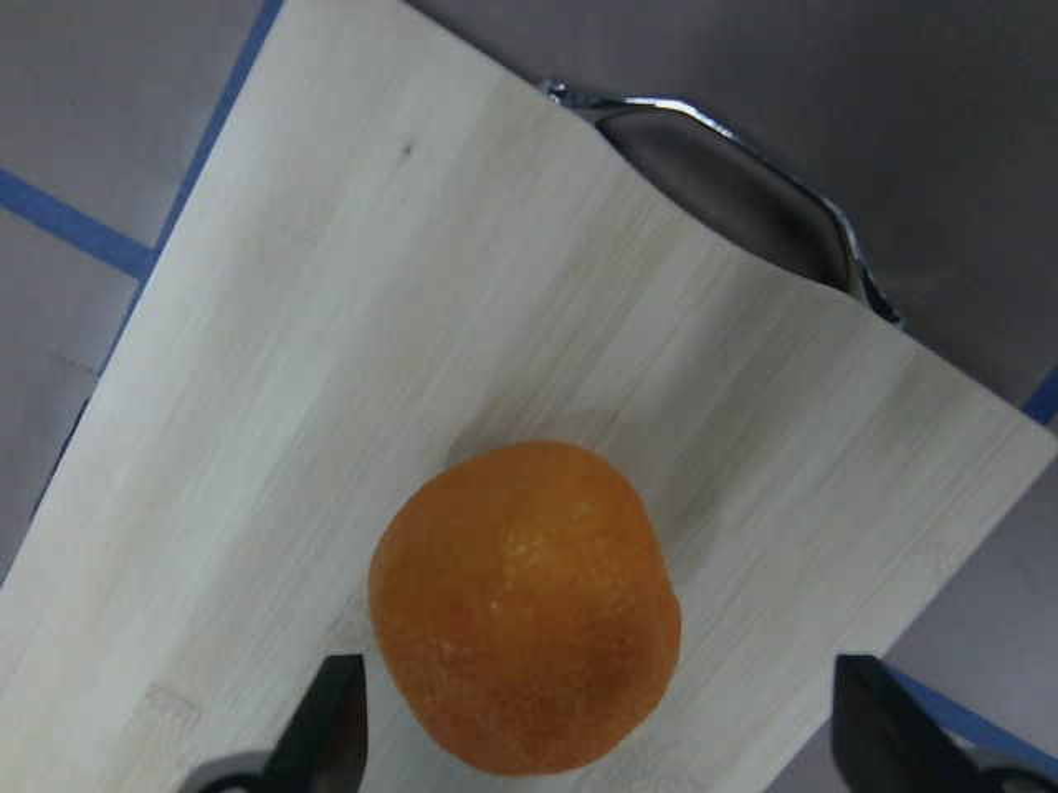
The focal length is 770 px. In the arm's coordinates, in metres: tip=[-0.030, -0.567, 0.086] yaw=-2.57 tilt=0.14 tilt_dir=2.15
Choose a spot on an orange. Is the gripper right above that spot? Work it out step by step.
Orange: pixel (526, 608)
Going straight down, the gripper lands at: (593, 674)
Error right in the image ≈ -0.014 m
Error up in the image ≈ 0.015 m
Image right, in the arm's axes = (cos(yaw), sin(yaw)) = (cos(-2.57), sin(-2.57)) = (-0.841, -0.541)
Image up, in the arm's axes = (-sin(yaw), cos(yaw)) = (0.541, -0.841)
Move = error right × image right + error up × image up = -0.014 × (-0.841, -0.541) + 0.015 × (0.541, -0.841) = (0.020, -0.005) m
Target = tip + move = (-0.030, -0.567) + (0.020, -0.005) = (-0.010, -0.572) m
Length of the move = √(0.020² + (-0.005)²) = 0.021 m
Lined up (within 0.02 m)? 0.021 ≥ 0.02, so no
